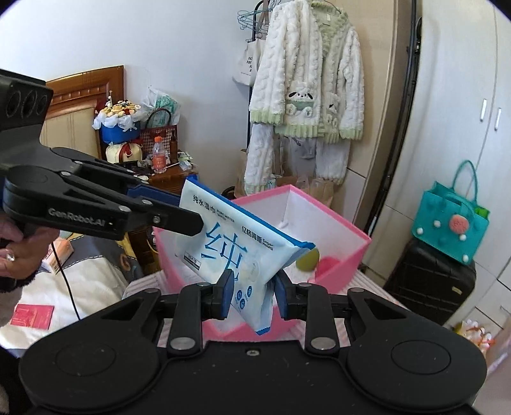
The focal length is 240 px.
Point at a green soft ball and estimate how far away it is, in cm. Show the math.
Position in the image: (307, 262)
Edge pixels: (298, 269), (319, 255)
Span in the image = sqrt((319 - 298)^2 + (269 - 255)^2) = 25 px
Physical span ≈ 4.7 cm
Distance = focal length * physical span / span in the image = 240 * 4.7 / 25 = 45.1 cm
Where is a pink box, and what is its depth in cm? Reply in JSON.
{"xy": [286, 208], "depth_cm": 50.6}
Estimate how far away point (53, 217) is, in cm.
9.3
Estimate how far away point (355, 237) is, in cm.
37.6
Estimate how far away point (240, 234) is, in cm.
15.0
